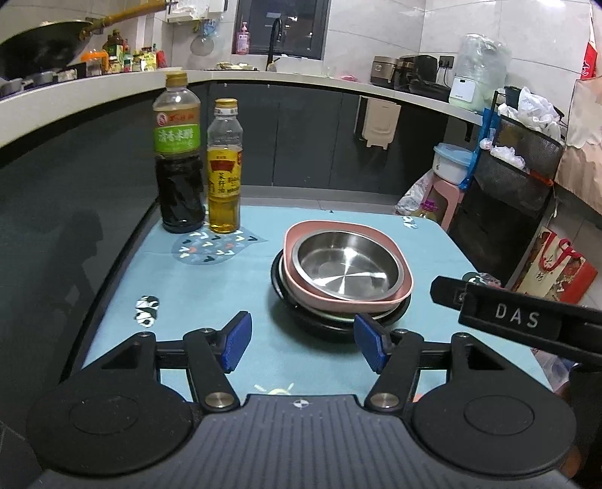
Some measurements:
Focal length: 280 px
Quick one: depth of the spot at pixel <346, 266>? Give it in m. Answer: It's about 0.31 m away.
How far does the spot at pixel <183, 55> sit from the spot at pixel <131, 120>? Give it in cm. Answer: I get 145 cm.
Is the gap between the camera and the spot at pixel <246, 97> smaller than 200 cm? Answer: yes
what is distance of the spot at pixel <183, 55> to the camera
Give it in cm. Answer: That's 141 cm.
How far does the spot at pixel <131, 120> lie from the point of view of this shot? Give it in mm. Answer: Close to 474 mm.
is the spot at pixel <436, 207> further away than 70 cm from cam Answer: yes
